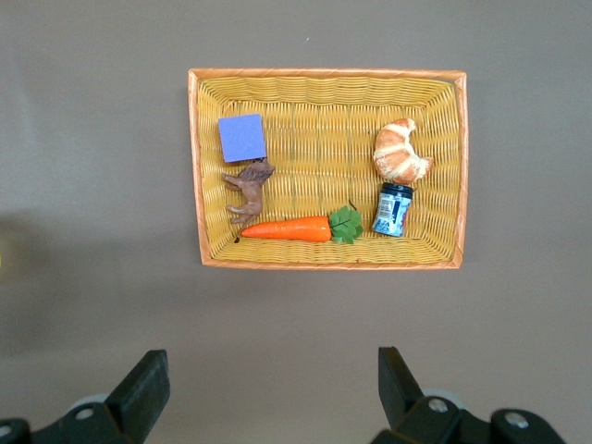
Input: How far does the surface at (341, 344) lie from the point of view of this shot? Answer in inches.
Output: 24.1
Input: Find the distance between the surface at (230, 382) and the camera. Answer in inches.
Output: 24.3
Input: At which pixel can you see the yellow basket, and how far away, in inches?
Output: (196, 166), 20.0 in
